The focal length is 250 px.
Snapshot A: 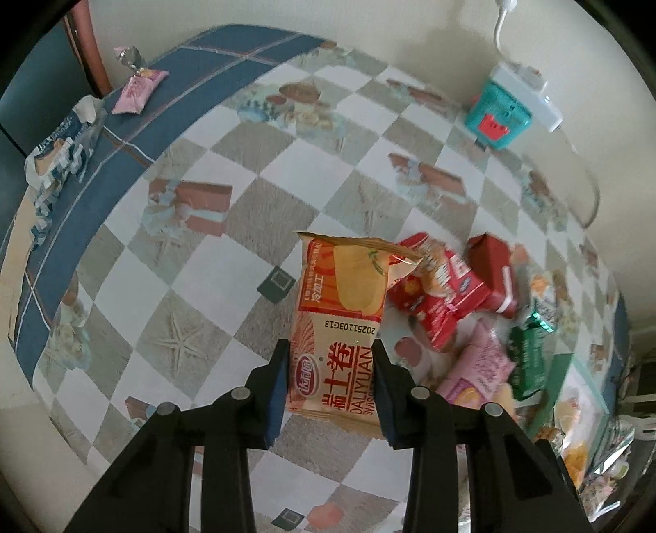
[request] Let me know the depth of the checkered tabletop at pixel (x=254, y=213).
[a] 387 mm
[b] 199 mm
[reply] [b] 199 mm
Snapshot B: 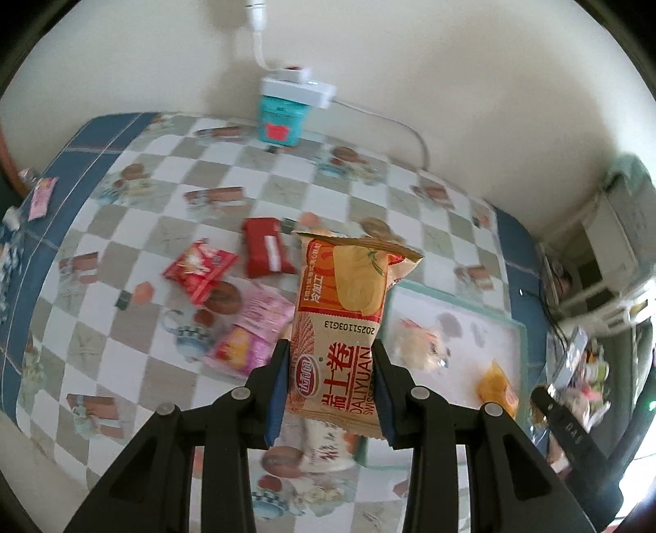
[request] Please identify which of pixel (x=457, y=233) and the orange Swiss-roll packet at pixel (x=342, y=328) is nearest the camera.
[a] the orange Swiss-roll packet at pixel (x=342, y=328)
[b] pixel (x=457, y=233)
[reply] [a] the orange Swiss-roll packet at pixel (x=342, y=328)
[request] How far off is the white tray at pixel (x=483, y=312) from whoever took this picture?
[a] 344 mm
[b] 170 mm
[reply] [a] 344 mm
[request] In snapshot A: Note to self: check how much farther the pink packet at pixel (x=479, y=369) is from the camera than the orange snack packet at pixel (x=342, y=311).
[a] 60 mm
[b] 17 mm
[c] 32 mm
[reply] [a] 60 mm
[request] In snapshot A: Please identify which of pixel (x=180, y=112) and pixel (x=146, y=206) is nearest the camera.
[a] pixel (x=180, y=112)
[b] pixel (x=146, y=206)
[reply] [b] pixel (x=146, y=206)
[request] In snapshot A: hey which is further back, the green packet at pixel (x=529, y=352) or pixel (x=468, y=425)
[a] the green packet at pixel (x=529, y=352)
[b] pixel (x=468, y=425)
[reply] [a] the green packet at pixel (x=529, y=352)
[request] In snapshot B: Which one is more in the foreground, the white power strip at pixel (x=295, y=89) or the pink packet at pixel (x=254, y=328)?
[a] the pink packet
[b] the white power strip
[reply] [a] the pink packet
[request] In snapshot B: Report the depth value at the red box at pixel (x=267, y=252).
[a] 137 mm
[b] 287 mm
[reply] [b] 287 mm
